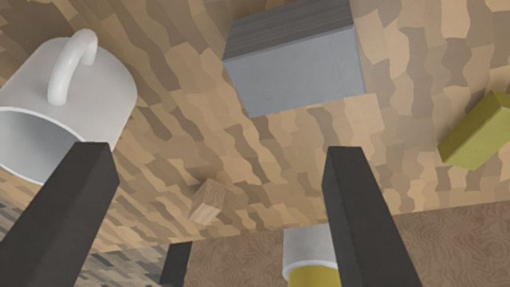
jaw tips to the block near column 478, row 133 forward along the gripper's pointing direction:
13 cm
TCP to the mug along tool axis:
11 cm
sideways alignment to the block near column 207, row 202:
4 cm to the left
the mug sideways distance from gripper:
10 cm to the left
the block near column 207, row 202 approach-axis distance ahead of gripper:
16 cm
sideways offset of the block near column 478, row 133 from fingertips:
17 cm to the right
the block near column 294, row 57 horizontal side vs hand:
right
